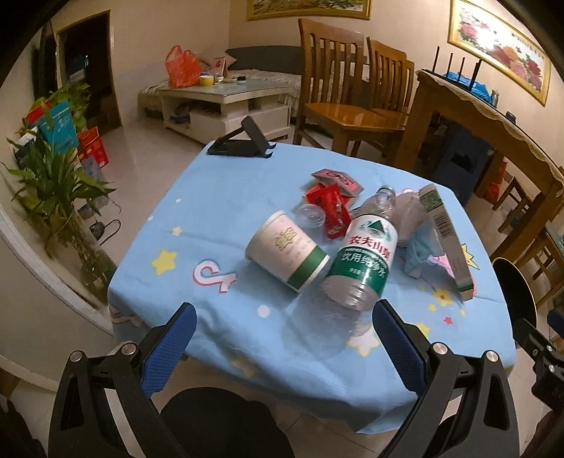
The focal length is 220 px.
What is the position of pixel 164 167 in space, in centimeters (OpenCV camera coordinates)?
(-80.6, -51.1, 125.5)

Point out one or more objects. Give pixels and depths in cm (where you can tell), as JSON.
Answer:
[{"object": "paper cup", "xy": [287, 250], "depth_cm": 20.9}, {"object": "coffee table", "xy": [226, 102], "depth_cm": 103.5}, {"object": "black phone stand", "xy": [247, 141], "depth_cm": 44.8}, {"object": "small clear lid", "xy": [310, 215]}, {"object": "blue cartoon cloth", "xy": [219, 197], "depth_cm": 34.3}, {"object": "blue face mask", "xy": [420, 254], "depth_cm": 23.6}]

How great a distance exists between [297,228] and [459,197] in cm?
162.7

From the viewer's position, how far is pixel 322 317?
0.729 feet

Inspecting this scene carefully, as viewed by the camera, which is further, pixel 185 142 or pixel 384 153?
pixel 185 142

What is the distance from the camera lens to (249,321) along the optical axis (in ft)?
0.710

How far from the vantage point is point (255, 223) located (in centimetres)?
30.8

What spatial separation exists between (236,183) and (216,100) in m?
1.049

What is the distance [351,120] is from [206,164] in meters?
0.703

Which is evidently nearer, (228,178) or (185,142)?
(228,178)

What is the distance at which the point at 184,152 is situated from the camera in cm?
139.8

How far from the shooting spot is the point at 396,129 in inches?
32.46

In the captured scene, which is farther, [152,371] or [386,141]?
[386,141]

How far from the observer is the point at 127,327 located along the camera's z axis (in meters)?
0.279

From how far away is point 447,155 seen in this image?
1066mm

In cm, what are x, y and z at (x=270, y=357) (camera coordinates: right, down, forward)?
(-1.2, 11.5, 19.5)

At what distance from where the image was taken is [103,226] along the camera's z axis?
0.864 m

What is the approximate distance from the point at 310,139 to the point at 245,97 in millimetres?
538
